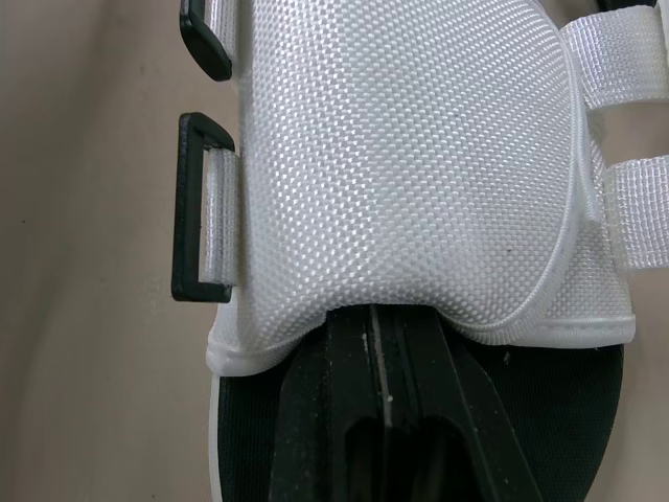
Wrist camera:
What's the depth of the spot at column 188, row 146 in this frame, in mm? 71 millimetres
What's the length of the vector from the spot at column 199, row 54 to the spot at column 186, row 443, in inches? 3.6 inches
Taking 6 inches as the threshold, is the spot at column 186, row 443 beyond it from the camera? no
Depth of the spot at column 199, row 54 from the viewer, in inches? 3.2 inches
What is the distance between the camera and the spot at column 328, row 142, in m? 0.072 metres
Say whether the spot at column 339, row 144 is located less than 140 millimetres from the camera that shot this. yes
